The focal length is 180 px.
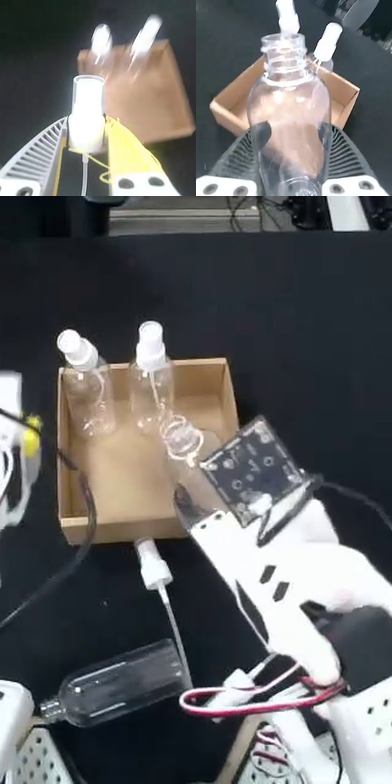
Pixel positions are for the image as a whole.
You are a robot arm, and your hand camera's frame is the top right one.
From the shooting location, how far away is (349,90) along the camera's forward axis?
11.20 inches

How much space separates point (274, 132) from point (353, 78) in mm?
286

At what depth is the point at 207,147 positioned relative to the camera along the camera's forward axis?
25.4cm

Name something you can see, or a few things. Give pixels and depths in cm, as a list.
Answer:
- open bottle (287, 85): 8.5 cm

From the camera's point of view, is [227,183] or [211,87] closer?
[227,183]

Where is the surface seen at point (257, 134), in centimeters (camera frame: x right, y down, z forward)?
(-1.9, 1.9, 9.6)

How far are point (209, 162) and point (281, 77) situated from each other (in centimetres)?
21.3

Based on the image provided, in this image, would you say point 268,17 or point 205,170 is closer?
point 205,170

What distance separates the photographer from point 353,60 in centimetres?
36.8

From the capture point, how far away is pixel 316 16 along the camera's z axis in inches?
16.09

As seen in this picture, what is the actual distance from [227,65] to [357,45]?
265 mm

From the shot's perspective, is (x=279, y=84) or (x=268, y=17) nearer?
(x=279, y=84)

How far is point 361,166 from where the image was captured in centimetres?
8.5

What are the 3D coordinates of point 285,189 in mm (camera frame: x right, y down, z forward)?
(-4, 49, 100)

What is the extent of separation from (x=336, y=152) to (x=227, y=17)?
370 mm

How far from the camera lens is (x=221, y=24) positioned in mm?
363

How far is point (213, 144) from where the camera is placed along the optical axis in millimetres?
257

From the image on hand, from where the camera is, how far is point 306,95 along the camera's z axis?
8.7cm
